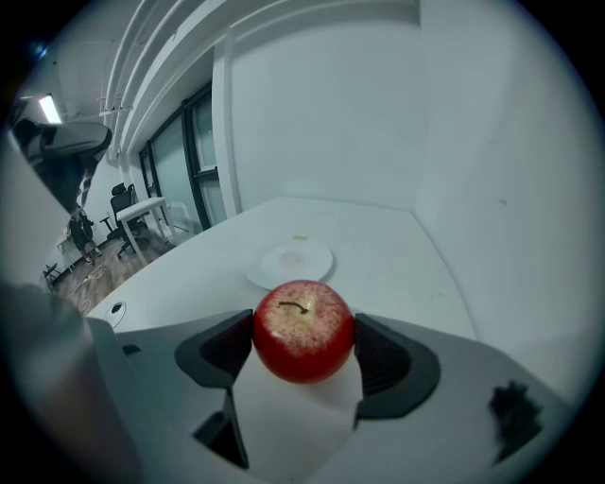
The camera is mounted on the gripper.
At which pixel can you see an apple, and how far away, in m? (304,329), 0.066m
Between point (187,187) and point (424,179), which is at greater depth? point (187,187)
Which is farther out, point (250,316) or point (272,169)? point (272,169)
